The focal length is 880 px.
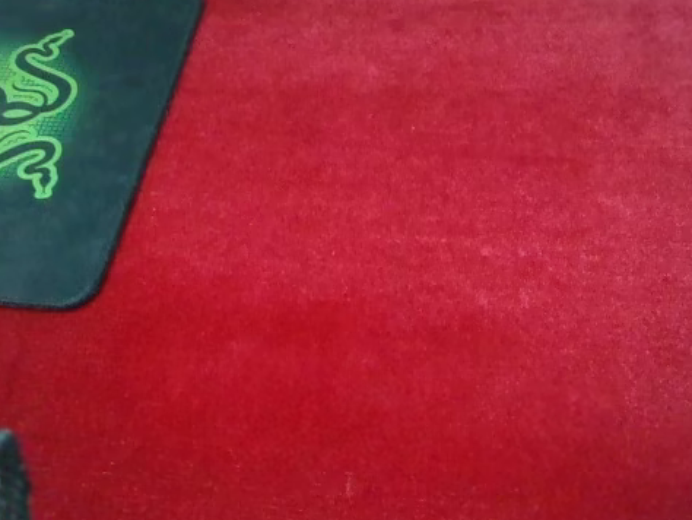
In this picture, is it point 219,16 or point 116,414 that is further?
point 219,16

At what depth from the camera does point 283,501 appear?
0.38 metres

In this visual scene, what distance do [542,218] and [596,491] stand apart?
153mm

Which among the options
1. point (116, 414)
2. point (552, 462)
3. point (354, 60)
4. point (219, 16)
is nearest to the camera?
point (552, 462)

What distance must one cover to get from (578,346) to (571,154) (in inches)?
5.12

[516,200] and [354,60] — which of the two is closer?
[516,200]

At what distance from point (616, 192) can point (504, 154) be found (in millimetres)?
65

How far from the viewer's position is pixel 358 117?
1.735 feet

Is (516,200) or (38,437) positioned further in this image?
(516,200)

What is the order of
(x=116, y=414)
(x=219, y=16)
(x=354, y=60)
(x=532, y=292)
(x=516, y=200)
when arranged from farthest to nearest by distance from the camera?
1. (x=219, y=16)
2. (x=354, y=60)
3. (x=516, y=200)
4. (x=532, y=292)
5. (x=116, y=414)

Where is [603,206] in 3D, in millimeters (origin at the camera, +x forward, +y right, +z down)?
(469, 136, -28)

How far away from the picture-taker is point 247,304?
1.458 feet

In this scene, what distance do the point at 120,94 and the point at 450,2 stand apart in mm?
227

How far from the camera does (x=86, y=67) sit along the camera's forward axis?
1.868 ft

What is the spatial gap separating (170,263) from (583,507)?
0.24 metres

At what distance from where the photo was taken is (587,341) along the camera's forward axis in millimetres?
417

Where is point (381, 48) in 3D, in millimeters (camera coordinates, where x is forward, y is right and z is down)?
(569, 23, -136)

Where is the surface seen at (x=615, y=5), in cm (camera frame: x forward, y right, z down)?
(58.1, 17.5, -16.5)

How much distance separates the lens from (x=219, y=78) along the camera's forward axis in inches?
22.12

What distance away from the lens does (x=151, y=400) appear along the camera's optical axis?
1.350 ft

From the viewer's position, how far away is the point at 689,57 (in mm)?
543

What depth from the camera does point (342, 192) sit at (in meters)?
0.49

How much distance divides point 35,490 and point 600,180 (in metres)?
0.32
